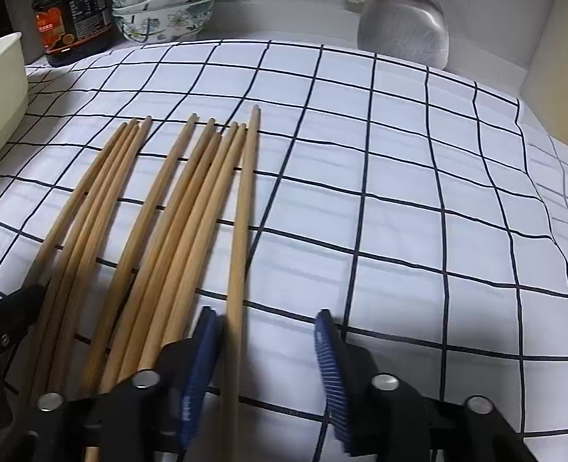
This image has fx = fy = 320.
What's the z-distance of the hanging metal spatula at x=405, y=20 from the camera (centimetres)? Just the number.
24.0
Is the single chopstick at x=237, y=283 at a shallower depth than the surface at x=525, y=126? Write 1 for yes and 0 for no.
1
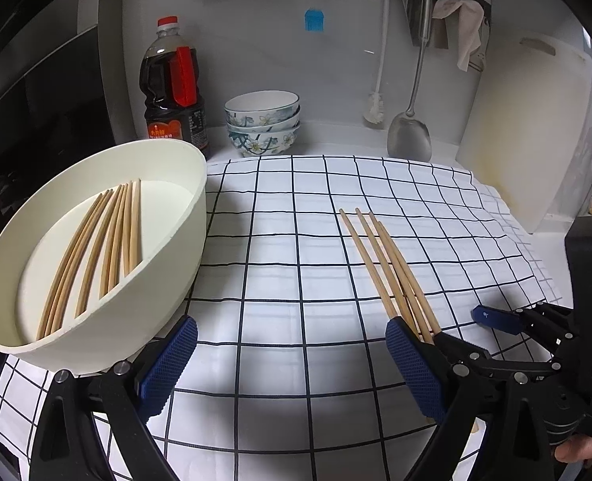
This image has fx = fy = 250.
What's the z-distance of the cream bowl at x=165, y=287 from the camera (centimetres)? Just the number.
13.5
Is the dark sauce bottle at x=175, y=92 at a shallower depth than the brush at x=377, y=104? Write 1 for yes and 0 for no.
1
